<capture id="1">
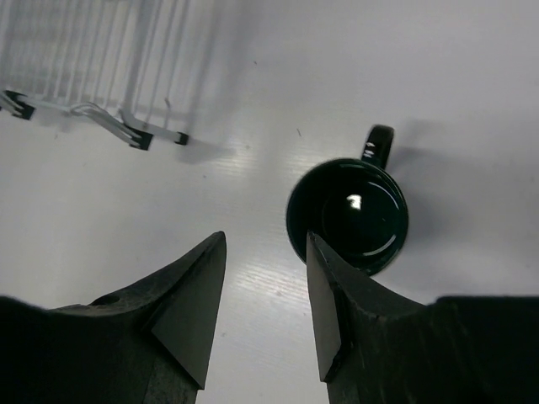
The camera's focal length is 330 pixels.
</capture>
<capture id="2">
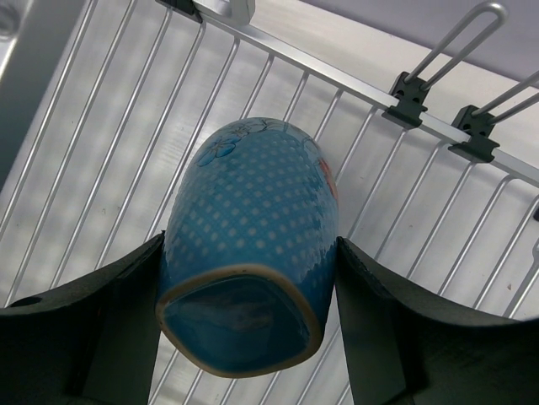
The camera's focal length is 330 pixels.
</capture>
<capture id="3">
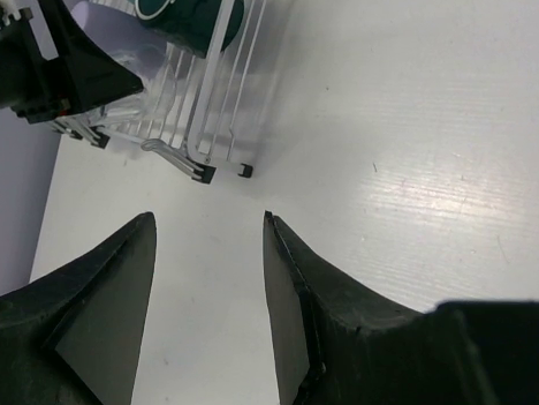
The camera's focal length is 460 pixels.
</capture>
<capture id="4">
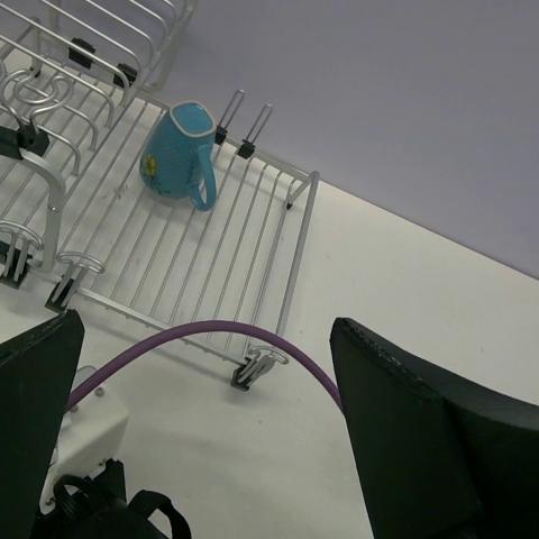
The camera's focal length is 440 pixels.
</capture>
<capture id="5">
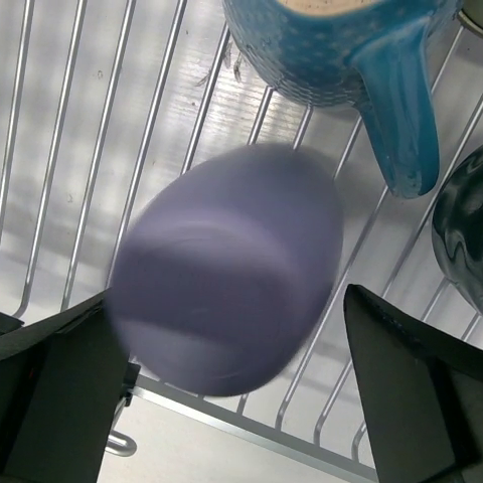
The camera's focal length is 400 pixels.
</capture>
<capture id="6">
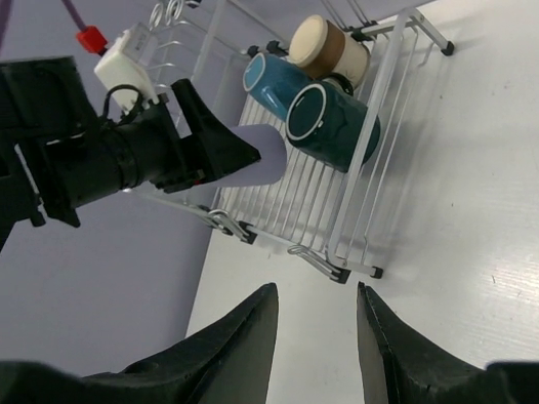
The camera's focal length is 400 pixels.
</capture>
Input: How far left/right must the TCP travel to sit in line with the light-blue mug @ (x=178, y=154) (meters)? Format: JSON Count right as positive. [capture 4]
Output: {"right_m": -0.049}
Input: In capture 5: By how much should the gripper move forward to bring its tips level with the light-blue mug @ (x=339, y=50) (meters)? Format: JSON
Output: {"result_m": 0.011}
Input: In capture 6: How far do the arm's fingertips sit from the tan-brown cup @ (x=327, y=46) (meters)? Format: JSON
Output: {"result_m": 0.428}
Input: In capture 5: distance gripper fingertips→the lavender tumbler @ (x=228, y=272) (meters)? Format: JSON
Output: {"result_m": 0.059}
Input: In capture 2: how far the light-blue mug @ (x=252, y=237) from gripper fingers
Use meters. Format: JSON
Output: {"result_m": 0.053}
